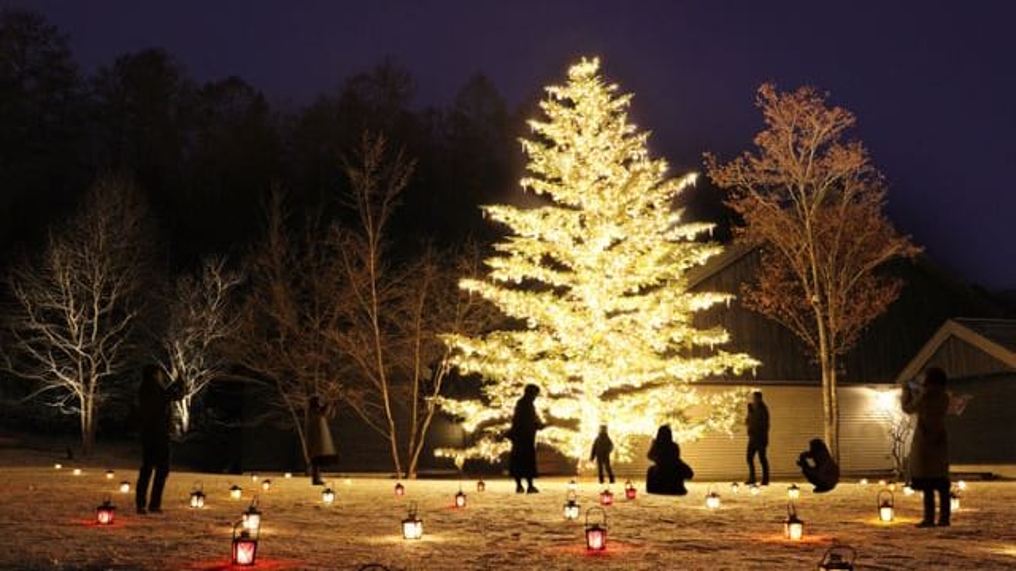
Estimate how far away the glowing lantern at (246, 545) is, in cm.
950.8
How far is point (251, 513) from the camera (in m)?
11.648
